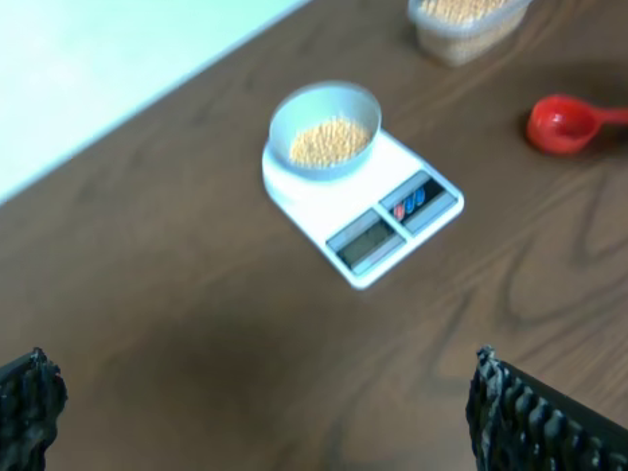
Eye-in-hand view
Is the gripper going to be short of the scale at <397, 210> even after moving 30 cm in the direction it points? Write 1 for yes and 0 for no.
1
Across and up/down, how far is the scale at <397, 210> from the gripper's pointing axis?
You'd move 13.7 cm to the right and 11.6 cm down.
